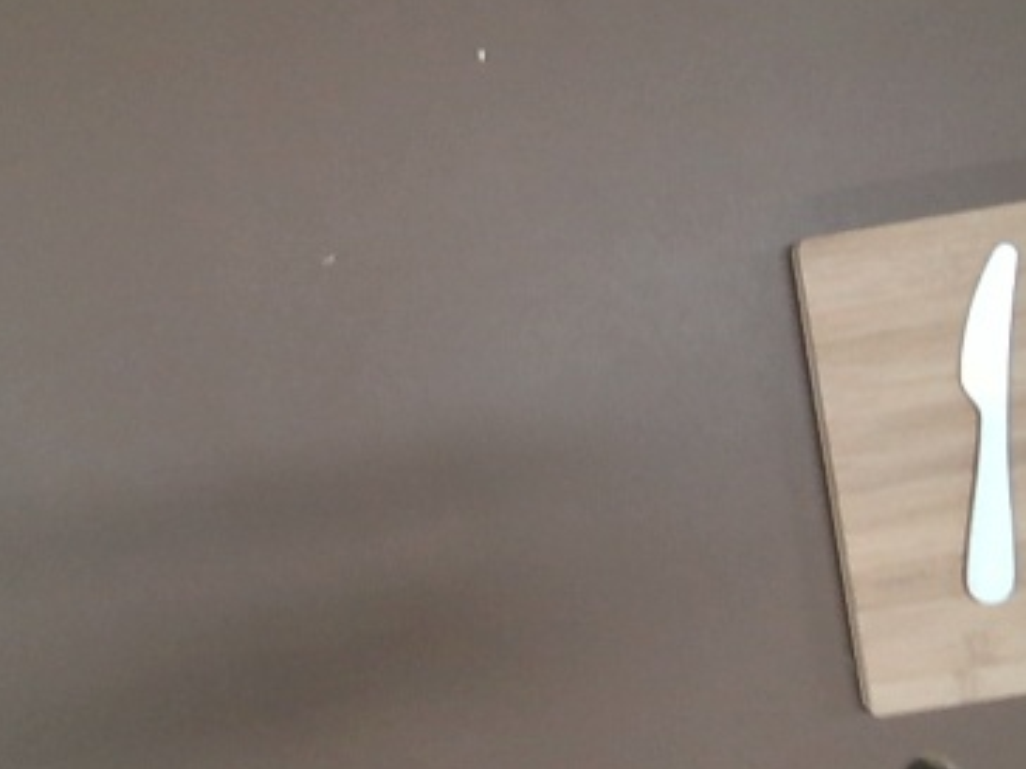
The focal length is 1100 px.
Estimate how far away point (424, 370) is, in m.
0.547
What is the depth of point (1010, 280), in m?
0.526
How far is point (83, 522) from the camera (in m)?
0.554
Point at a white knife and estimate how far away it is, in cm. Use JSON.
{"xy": [990, 308], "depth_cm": 52.7}
